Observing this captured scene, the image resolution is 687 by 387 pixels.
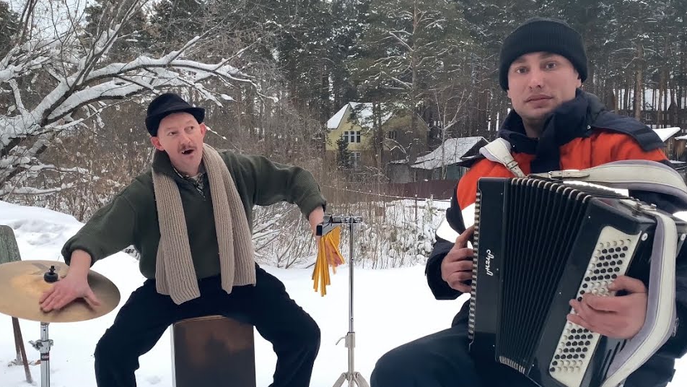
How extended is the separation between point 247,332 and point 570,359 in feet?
4.91

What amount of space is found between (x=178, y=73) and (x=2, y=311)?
5.99 metres

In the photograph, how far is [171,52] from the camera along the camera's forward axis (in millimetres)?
7453

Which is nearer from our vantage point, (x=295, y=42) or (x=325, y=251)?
(x=325, y=251)

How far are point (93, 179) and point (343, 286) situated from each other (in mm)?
3911

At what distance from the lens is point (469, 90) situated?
58.4 feet

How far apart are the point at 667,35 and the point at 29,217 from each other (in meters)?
13.8

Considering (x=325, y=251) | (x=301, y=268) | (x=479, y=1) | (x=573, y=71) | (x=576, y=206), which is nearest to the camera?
(x=576, y=206)

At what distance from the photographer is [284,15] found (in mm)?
19441

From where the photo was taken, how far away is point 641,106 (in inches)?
617

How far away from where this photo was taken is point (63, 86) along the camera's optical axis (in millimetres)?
7301

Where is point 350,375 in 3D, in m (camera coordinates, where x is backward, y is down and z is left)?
(-2.34, 0.70, -0.03)

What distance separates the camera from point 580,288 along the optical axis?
134 cm

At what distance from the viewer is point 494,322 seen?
5.38 ft

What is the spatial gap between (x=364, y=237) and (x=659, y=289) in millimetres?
6384

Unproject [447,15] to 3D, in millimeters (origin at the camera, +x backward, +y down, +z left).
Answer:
(-18088, -5326, -3108)

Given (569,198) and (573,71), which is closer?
(569,198)

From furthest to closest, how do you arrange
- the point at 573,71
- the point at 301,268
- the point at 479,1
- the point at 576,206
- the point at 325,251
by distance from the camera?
the point at 479,1 → the point at 301,268 → the point at 325,251 → the point at 573,71 → the point at 576,206

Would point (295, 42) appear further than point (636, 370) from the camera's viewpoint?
Yes

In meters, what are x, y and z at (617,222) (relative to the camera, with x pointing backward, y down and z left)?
(-1.26, 0.06, -0.58)

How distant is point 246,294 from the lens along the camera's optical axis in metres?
2.65

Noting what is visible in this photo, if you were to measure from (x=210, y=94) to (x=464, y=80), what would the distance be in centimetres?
1167

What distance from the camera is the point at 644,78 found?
14.6 metres
